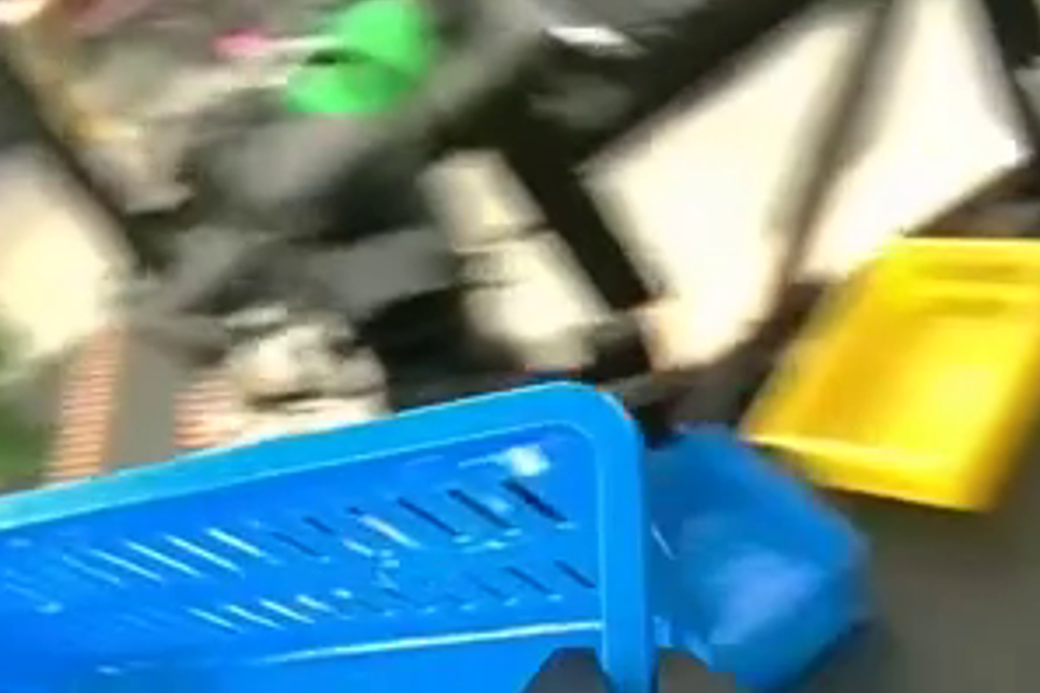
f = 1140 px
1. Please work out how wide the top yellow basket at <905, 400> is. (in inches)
5.0 in.
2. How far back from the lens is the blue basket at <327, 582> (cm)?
16.4 cm.
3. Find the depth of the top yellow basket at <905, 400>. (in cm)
62.7 cm.
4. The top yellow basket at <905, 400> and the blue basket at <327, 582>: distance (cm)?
52.5 cm.
